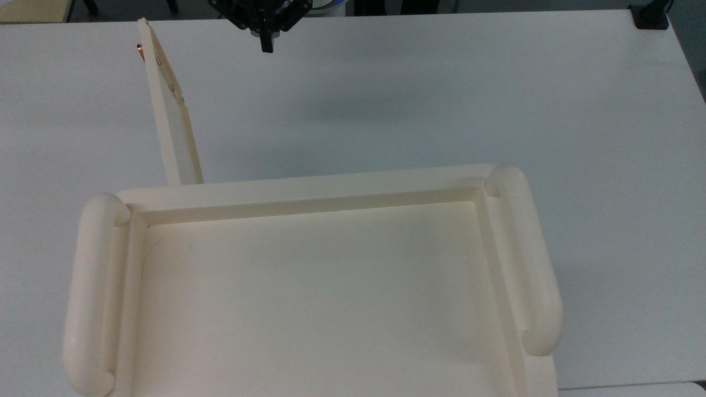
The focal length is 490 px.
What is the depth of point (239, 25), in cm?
63.2
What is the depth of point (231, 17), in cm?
62.0
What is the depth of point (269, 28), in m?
0.638
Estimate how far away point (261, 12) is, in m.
0.638
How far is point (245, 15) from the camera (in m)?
0.634
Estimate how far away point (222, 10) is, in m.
0.609
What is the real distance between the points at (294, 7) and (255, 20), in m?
0.052
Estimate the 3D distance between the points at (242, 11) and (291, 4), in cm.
6.5
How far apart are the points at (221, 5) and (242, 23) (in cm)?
3.6
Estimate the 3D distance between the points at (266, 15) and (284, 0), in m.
0.032
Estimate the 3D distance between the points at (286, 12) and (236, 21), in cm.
6.5
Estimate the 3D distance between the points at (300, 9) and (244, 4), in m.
0.067
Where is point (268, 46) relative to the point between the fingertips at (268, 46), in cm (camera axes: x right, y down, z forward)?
-0.1, 0.1, 0.0
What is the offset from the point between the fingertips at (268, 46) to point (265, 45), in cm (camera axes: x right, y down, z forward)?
-0.2, 0.4, -1.6
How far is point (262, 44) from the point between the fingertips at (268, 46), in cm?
2.0
